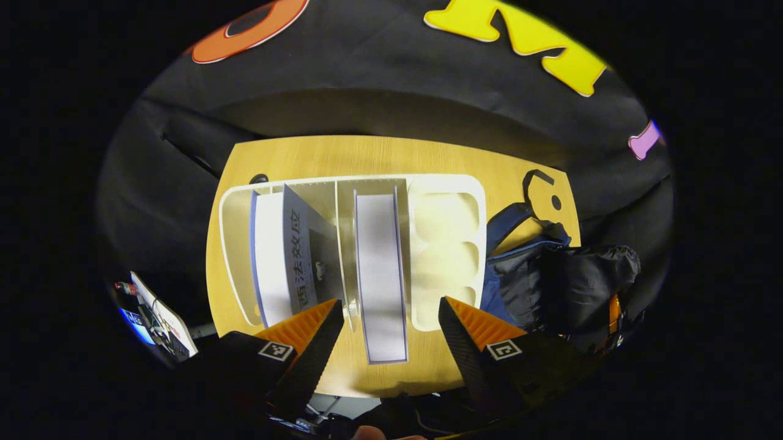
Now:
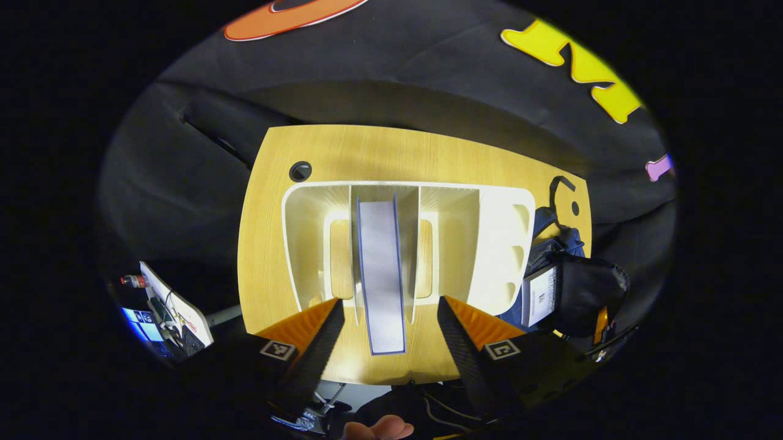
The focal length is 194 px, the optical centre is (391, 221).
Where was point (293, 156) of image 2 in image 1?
[254, 170]
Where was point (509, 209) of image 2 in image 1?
[455, 200]
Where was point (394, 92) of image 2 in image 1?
[336, 98]
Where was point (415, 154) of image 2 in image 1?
[366, 159]
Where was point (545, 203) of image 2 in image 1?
[519, 198]
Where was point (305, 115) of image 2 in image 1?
[265, 130]
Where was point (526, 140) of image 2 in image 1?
[486, 133]
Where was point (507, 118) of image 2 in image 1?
[457, 109]
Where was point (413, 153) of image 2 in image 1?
[365, 158]
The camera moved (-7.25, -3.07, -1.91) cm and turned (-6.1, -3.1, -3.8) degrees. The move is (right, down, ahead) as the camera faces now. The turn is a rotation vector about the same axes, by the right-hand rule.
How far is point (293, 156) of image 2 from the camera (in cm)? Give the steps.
In image 1: (254, 170)
Lens distortion: too large to triangulate
Estimated depth ≈ 37.9 cm
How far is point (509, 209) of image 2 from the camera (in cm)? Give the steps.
In image 1: (455, 200)
Lens distortion: too large to triangulate
Estimated depth ≈ 23.5 cm
